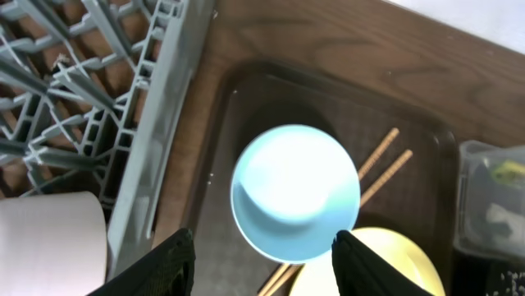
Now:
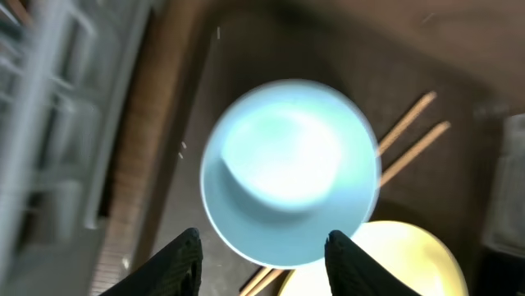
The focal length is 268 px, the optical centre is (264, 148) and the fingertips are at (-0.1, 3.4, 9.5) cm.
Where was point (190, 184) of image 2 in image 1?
[218, 204]
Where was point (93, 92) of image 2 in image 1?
[160, 136]
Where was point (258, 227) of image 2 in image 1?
[271, 236]
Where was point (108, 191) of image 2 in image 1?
[157, 211]
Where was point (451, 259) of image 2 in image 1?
[426, 259]
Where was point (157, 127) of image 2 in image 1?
[192, 161]
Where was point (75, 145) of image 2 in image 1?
[148, 172]
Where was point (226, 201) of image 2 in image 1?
[247, 217]
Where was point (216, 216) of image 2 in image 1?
[243, 226]
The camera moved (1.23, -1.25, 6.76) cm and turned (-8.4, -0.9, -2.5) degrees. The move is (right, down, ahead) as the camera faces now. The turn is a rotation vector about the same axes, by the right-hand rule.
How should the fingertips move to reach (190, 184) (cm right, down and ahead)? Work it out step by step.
In image 1: (218, 204)
Lens distortion: small
With the camera's turn undone = (218, 204) rotated by (8.4, 0.9, 2.5) degrees = (222, 162)
Parallax in x = 222 - 190 = 32 px
Pixels from centre = 222 - 264 = -42 px
Depth = (focal length * move right - pixels from centre * move ahead) / parallax = (268 * 1.23 - (-42) * 6.76) / 32 = (329.64 - (-283.92)) / 32 = 613.56 / 32 = 19.2 cm
Right of the camera = (x - centre x) * depth / focal length = (190 - 264) * 19.2 / 268 = -5.3 cm
Down from the camera = (y - centre y) * depth / focal length = (184 - 148) * 19.2 / 268 = 2.6 cm
Offset = (right, down, depth) - fingertips = (-5.3, 2.6, 19.2) - (-0.1, 3.4, 9.5) = (-5.2, -0.8, 9.7) cm
If I closed now, would that point be between the fingertips? no
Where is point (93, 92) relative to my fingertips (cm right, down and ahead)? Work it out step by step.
In image 1: (160, 136)
Lens distortion: small
With the camera's turn undone = (160, 136) rotated by (8.4, 0.9, 2.5) degrees = (164, 92)
Parallax in x = 164 - 93 = 71 px
Pixels from centre = 164 - 264 = -100 px
Depth = (focal length * move right - pixels from centre * move ahead) / parallax = (268 * 1.23 - (-100) * 6.76) / 71 = (329.64 - (-676)) / 71 = 1005.64 / 71 = 14.2 cm
Right of the camera = (x - centre x) * depth / focal length = (93 - 264) * 14.2 / 268 = -9.1 cm
Down from the camera = (y - centre y) * depth / focal length = (92 - 148) * 14.2 / 268 = -3.0 cm
Offset = (right, down, depth) - fingertips = (-9.1, -3.0, 14.2) - (-0.1, 3.4, 9.5) = (-9.0, -6.4, 4.7) cm
If I closed now, would that point be between the fingertips? no
